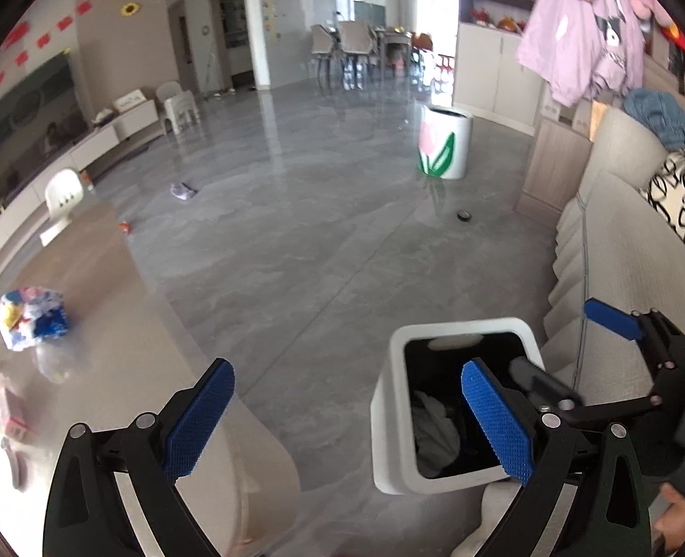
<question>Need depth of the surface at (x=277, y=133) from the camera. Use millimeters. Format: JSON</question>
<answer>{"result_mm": 1604}</answer>
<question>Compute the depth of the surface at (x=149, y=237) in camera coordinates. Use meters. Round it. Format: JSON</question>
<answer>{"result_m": 0.97}</answer>
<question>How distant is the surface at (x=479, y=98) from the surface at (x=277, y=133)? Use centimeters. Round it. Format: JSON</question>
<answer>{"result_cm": 159}</answer>
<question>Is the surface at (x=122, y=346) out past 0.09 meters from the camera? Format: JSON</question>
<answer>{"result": true}</answer>
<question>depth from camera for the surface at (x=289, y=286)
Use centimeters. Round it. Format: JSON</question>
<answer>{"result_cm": 75}</answer>
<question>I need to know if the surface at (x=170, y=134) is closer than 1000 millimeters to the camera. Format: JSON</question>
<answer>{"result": false}</answer>
